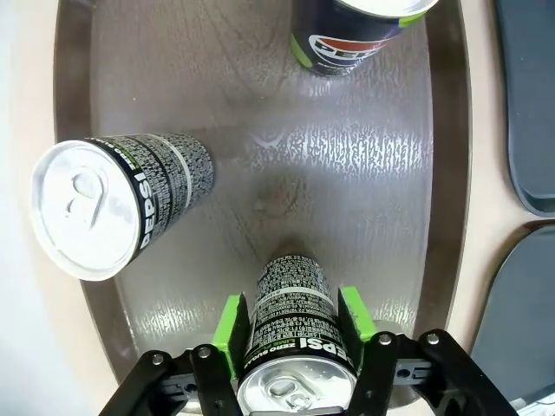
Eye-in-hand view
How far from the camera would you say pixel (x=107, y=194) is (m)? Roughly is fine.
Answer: About 0.09 m
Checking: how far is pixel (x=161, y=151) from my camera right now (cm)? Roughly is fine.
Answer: About 13 cm
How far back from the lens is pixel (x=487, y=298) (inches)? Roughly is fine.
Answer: About 9 in
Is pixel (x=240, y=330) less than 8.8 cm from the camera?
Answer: No
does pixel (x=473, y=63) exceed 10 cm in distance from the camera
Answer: Yes
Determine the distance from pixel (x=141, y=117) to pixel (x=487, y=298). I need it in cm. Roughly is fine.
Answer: About 32 cm
